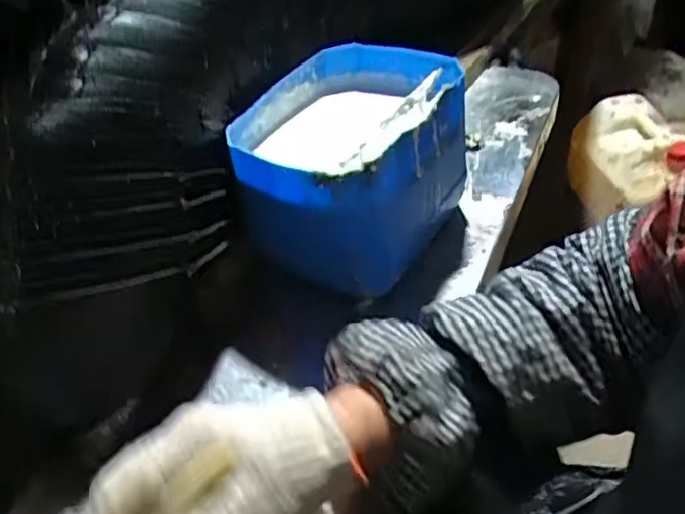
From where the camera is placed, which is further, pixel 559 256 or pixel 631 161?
pixel 631 161

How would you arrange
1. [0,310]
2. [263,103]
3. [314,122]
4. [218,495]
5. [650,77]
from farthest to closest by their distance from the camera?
[650,77] > [314,122] > [263,103] > [0,310] > [218,495]

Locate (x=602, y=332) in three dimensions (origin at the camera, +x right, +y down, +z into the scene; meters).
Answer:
(0.145, 0.042, 0.349)

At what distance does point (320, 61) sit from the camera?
0.555 metres

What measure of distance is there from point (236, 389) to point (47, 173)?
7.44 inches

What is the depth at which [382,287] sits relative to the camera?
1.734 feet

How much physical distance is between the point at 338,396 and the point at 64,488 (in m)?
0.210

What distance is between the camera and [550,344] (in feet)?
1.127

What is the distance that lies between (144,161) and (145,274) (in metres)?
0.080

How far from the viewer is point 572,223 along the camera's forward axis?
151.4 centimetres

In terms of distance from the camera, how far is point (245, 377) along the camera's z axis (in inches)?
17.79

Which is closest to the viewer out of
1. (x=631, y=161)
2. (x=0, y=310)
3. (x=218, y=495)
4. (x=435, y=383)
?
(x=218, y=495)

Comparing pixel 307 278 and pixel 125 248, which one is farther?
pixel 307 278

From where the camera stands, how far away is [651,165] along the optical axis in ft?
4.082

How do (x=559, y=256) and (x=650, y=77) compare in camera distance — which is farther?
(x=650, y=77)

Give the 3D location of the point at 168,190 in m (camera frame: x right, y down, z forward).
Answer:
(-0.115, -0.044, 0.417)

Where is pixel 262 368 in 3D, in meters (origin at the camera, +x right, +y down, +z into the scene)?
(-0.059, 0.081, 0.460)

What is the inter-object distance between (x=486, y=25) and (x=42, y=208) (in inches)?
25.72

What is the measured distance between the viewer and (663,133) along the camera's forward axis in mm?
1293

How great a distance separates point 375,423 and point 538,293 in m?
0.124

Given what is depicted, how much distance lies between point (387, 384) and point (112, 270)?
0.190 m

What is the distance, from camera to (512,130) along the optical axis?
68.4 centimetres

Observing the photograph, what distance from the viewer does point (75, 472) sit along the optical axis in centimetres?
40.9
